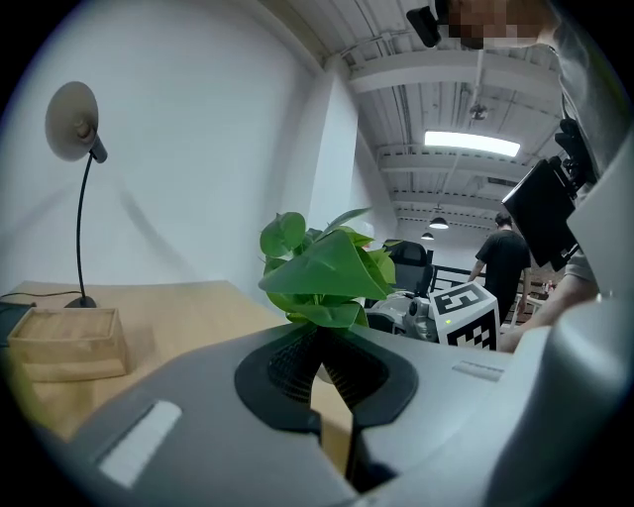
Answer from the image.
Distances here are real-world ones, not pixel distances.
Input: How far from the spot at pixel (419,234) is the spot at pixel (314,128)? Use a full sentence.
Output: The Euclidean distance from the spot at pixel (314,128) to the spot at pixel (419,234) measures 5.04 m.
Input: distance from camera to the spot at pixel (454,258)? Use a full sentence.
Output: From where the picture was taken, the spot at pixel (454,258) is about 4.01 m away.
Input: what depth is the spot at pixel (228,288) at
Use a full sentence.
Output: The spot at pixel (228,288) appears at a camera distance of 0.60 m.
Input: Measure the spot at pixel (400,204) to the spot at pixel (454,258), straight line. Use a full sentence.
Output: From the spot at pixel (400,204) to the spot at pixel (454,258) it is 2.61 m.
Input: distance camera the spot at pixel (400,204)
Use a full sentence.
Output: Relative to the camera, the spot at pixel (400,204) sits at a depth of 4.29 m.
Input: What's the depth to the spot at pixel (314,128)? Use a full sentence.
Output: The distance from the camera to the spot at pixel (314,128) is 0.87 m.
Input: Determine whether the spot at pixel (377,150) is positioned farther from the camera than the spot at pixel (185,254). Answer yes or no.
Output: Yes.
